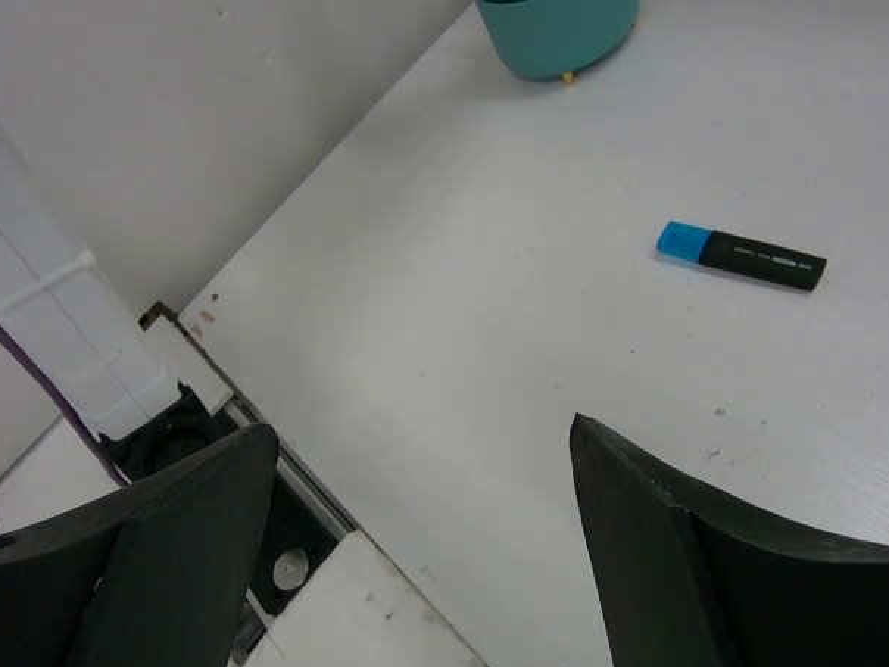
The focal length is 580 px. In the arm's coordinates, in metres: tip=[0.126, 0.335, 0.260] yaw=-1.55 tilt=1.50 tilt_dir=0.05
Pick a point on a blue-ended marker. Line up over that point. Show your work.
Blue-ended marker: at (713, 249)
Where the gripper would land: (615, 613)
Offset right in the picture ≈ 0.110 m
Offset up in the picture ≈ 0.217 m
Picture right, in the arm's axes = (cos(yaw), sin(yaw)) = (cos(-1.55), sin(-1.55)) = (0.021, -1.000)
Picture up, in the arm's axes = (-sin(yaw), cos(yaw)) = (1.000, 0.021)
Move = offset right × picture right + offset up × picture up = 0.110 × (0.021, -1.000) + 0.217 × (1.000, 0.021) = (0.219, -0.105) m
Goal = tip + move = (0.126, 0.335) + (0.219, -0.105) = (0.345, 0.230) m
Distance to move = √(0.219² + (-0.105)²) = 0.243 m
Lined up before moving (within 0.02 m)? 0.243 ≥ 0.02, so no
